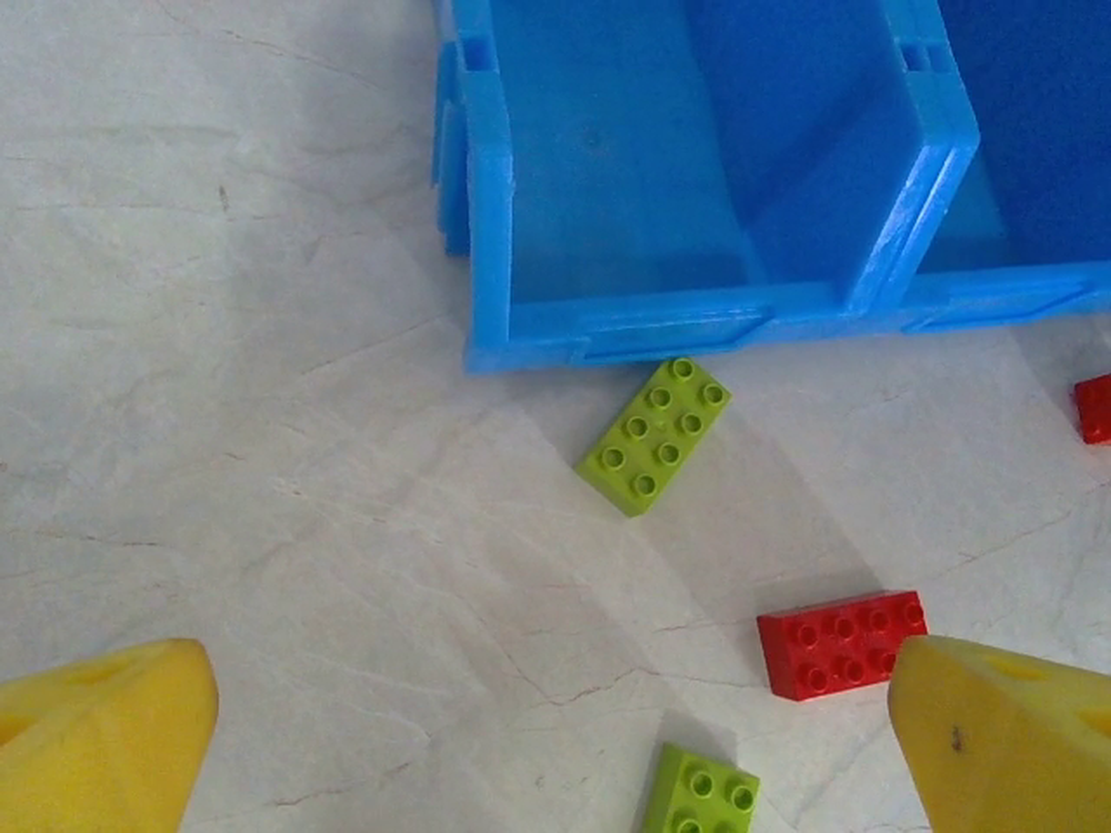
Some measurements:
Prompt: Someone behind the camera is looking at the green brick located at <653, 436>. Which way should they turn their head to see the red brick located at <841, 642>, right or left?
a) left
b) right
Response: b

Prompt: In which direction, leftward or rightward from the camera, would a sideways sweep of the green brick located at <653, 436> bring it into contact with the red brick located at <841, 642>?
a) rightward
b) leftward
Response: a

